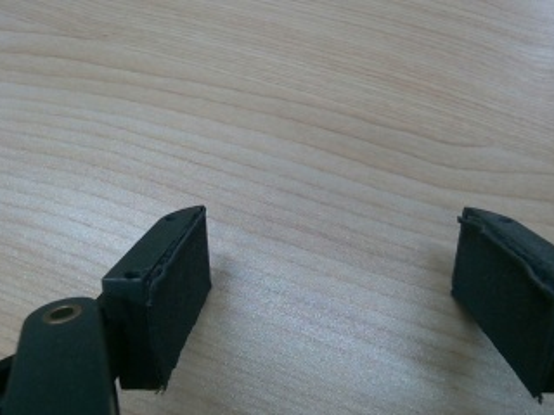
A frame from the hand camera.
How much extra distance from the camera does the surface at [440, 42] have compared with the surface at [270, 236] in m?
0.038

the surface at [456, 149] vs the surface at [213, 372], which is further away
surface at [456, 149]

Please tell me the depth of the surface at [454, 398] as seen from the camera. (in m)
0.088

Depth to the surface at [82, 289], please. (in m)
0.107

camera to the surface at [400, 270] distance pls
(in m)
0.104

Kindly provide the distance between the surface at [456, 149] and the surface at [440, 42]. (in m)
0.056

